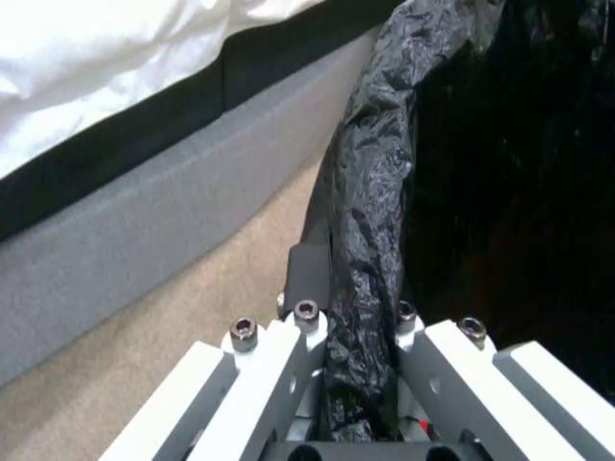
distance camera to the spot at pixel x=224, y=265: 0.593m
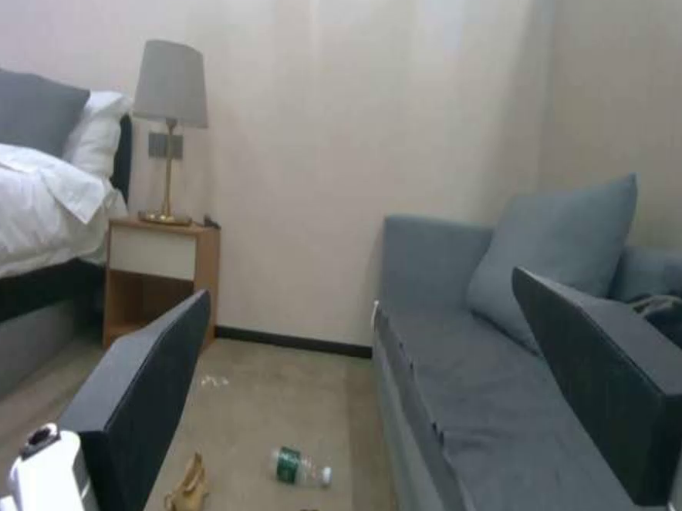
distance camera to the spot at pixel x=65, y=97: 1.570m
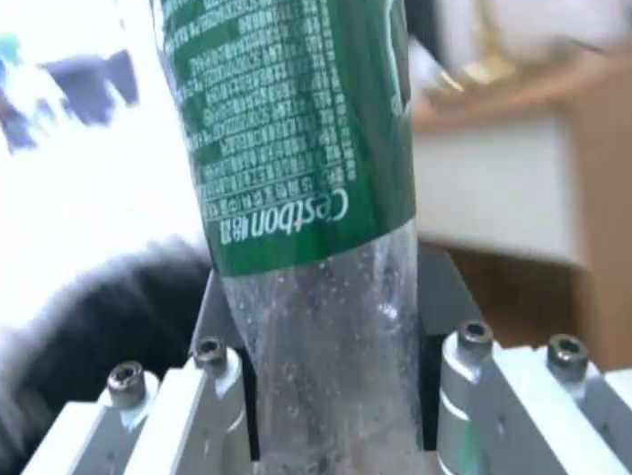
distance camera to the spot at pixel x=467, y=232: 0.681m
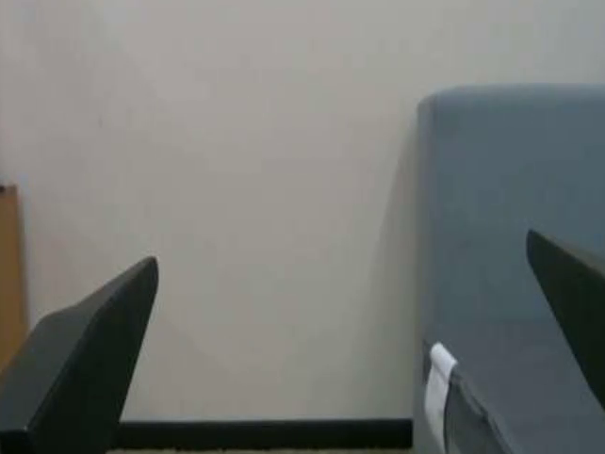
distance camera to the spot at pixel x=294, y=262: 0.982m
